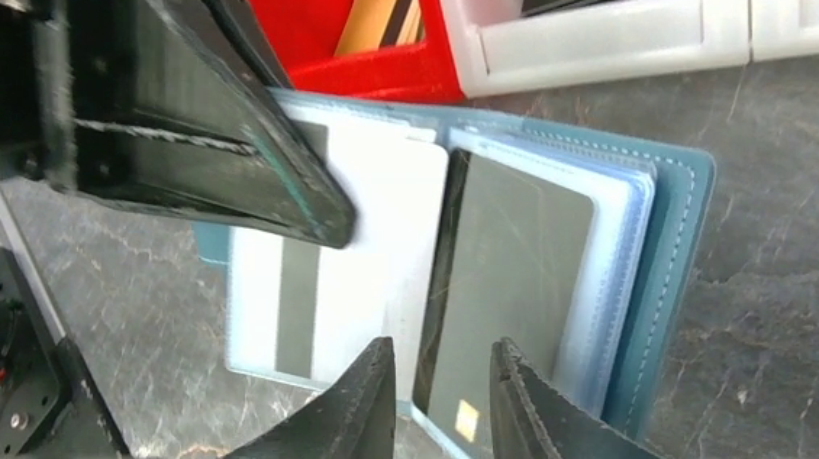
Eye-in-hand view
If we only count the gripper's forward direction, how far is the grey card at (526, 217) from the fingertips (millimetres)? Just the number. 29
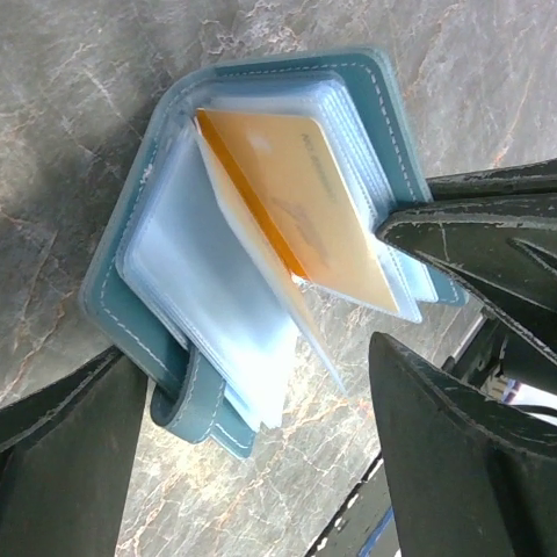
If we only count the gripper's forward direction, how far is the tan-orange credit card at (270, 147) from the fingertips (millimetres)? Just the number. 33
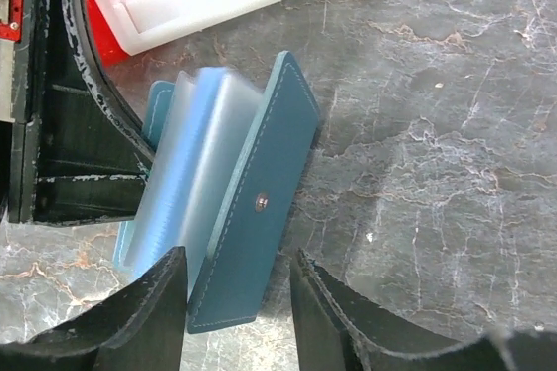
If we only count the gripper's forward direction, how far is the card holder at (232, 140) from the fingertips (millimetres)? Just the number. 48
